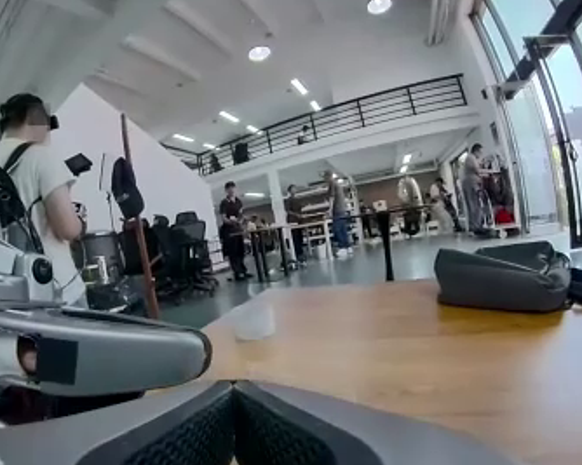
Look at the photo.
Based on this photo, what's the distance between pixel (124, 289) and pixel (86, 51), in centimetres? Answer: 189.3 cm
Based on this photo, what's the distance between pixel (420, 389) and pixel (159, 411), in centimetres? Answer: 38.9 cm
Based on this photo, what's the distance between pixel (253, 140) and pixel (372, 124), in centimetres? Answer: 314.2 cm
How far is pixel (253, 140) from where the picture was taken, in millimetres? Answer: 7128 mm
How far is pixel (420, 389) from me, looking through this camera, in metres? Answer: 0.333 m
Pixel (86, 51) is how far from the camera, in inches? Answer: 56.8 in
